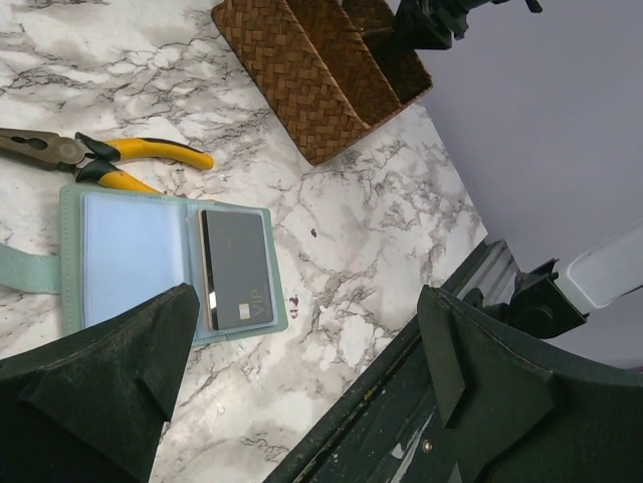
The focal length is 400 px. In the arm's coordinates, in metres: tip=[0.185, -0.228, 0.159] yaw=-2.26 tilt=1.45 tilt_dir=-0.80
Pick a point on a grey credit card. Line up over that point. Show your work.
Grey credit card: pixel (237, 274)
Spot straight below the gripper: (150, 366)
Offset right in the image ≈ 0.042 m
Offset up in the image ≈ 0.071 m
Image right, in the arm's axes = (cos(yaw), sin(yaw)) = (cos(-2.26), sin(-2.26)) = (-0.636, -0.772)
Image up, in the arm's axes = (-sin(yaw), cos(yaw)) = (0.772, -0.636)
Move = offset right * image right + offset up * image up = 0.042 * (-0.636, -0.772) + 0.071 * (0.772, -0.636) = (0.028, -0.078) m
Goal = tip + move = (0.185, -0.228) + (0.028, -0.078) = (0.213, -0.306) m
Distance to move = sqrt(0.028^2 + (-0.078)^2) = 0.083 m
Already lined up (within 0.02 m)? 0.083 >= 0.02, so no
